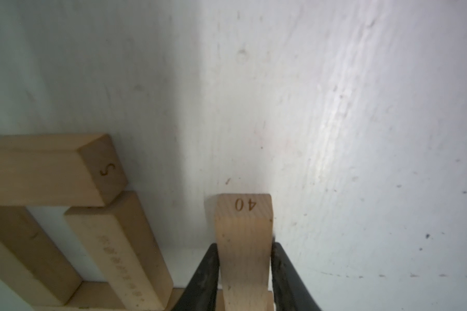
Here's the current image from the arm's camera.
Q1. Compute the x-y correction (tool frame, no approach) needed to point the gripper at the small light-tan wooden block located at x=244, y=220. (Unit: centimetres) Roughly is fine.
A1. Left 0 cm; up 3 cm

